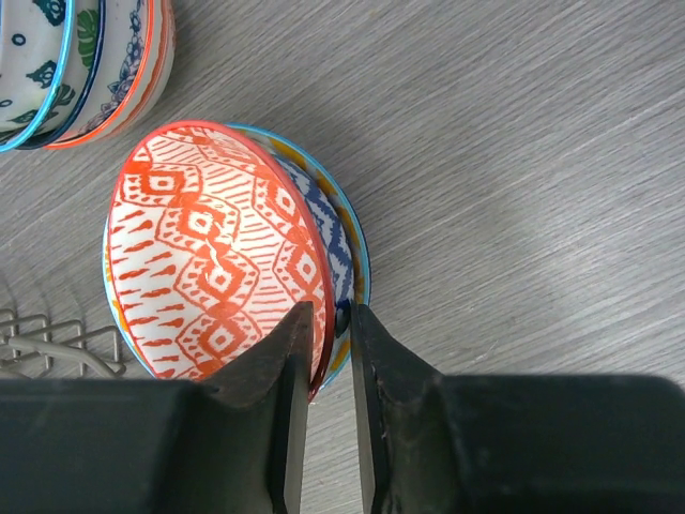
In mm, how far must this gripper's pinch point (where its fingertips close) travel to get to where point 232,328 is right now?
67

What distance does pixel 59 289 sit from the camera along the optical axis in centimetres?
27.9

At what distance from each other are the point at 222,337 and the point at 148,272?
4.5 cm

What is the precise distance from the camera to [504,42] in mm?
195

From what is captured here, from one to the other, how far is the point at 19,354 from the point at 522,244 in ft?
1.115

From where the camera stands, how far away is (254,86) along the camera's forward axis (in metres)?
0.228

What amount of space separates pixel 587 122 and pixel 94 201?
27.8cm

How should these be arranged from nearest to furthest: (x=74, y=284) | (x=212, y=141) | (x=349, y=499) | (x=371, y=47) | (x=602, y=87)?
(x=212, y=141), (x=602, y=87), (x=371, y=47), (x=349, y=499), (x=74, y=284)

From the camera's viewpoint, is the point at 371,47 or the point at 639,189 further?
the point at 371,47

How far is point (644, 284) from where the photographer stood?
7.61 inches

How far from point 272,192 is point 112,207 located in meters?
0.068

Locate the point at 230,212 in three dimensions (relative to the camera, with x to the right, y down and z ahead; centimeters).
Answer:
(-4.9, -2.3, 19.5)

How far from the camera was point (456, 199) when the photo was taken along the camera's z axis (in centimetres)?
20.9

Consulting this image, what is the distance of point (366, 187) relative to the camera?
0.219 m

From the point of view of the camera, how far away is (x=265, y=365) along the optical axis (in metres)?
0.089

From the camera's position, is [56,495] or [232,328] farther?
[232,328]

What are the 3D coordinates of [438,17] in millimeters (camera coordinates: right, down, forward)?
(49, -117, 200)

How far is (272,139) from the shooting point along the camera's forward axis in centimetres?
15.8

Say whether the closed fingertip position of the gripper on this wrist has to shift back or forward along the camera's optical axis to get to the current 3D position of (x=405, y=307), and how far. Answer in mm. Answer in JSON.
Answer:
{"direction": "forward", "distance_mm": 73}

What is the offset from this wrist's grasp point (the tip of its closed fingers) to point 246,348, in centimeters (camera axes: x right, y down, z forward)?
(-3.9, 2.2, 4.4)

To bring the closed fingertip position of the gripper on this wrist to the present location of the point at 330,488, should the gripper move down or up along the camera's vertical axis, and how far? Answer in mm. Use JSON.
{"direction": "down", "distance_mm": 117}

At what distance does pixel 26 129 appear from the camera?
15.9cm

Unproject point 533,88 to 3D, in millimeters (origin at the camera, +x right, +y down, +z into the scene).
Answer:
(92, -81, 194)

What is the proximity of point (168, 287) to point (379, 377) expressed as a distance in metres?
0.141

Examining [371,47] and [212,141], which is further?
[371,47]

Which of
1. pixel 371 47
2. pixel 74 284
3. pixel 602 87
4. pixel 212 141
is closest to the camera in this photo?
pixel 212 141

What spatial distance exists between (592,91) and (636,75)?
1.8 cm
